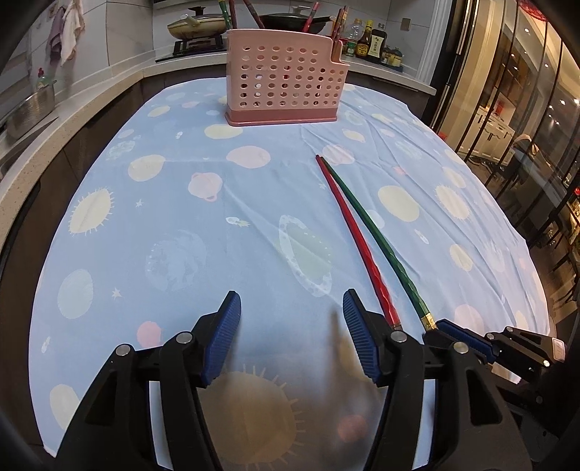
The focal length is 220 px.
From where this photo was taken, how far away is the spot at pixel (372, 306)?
about 0.147 m
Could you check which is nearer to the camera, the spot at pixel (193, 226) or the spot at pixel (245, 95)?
the spot at pixel (193, 226)
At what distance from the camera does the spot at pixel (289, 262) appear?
about 0.162 m
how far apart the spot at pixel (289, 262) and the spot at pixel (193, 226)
about 0.084 m
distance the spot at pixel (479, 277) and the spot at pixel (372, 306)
about 0.146 m
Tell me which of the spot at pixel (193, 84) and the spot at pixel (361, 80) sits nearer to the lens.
the spot at pixel (193, 84)
